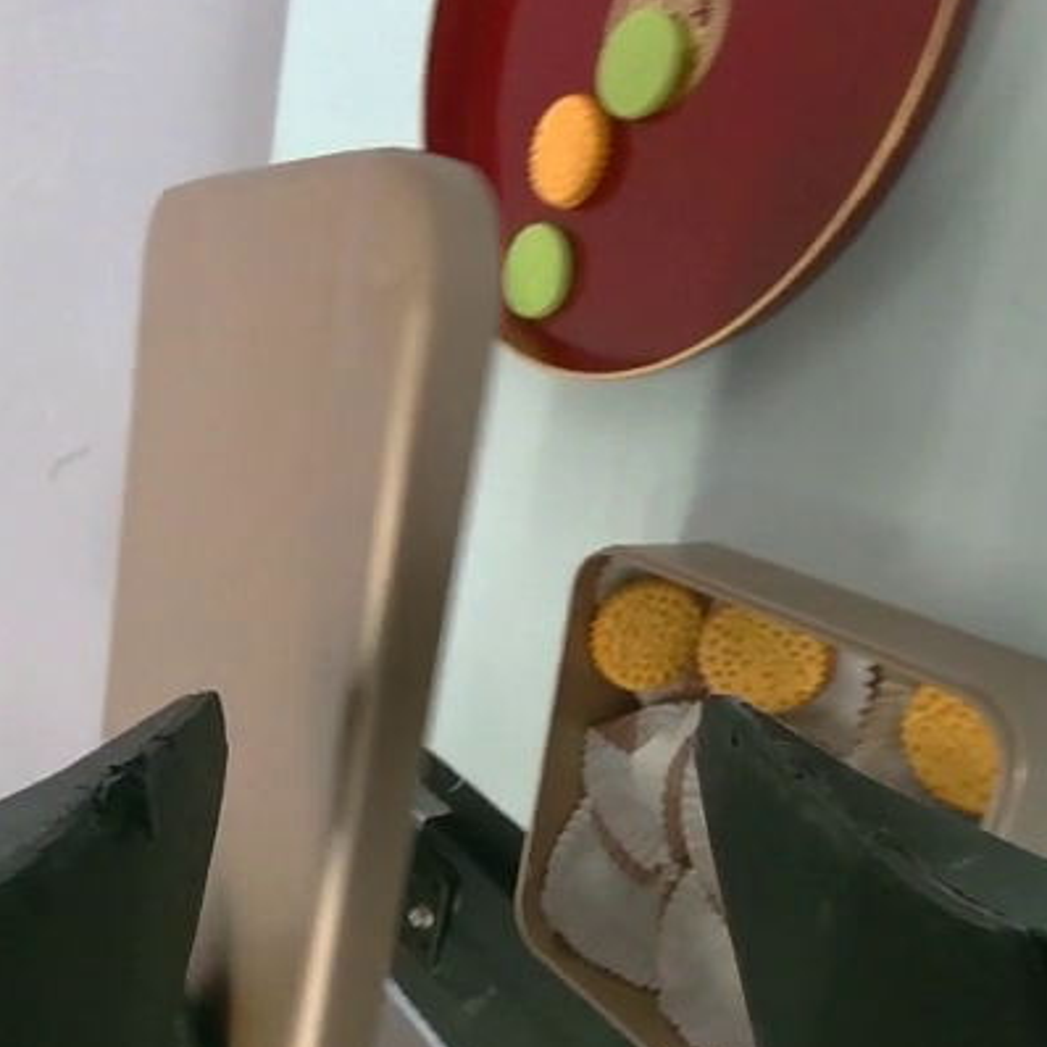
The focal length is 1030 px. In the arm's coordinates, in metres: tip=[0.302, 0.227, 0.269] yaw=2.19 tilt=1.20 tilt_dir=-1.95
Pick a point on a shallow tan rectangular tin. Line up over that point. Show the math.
Shallow tan rectangular tin: pixel (1045, 716)
Where the gripper would land: (460, 701)
Gap right in the picture ≈ -0.018 m (measured in the arm's xy plane; from this camera angle, the point appears right of the landing spot)
Gap up in the picture ≈ -0.020 m
Picture right, in the arm's axes = (cos(yaw), sin(yaw)) = (cos(2.19), sin(2.19)) = (-0.580, 0.814)
Picture up, in the arm's axes = (-sin(yaw), cos(yaw)) = (-0.814, -0.580)
Move = gap right · picture right + gap up · picture up = -0.018 · (-0.580, 0.814) + (-0.020) · (-0.814, -0.580) = (0.027, -0.003) m
Target = tip + move = (0.302, 0.227) + (0.027, -0.003) = (0.329, 0.224) m
Length of the move = √(0.027² + (-0.003)²) = 0.027 m
Lined up before moving (within 0.02 m)? 0.027 ≥ 0.02, so no
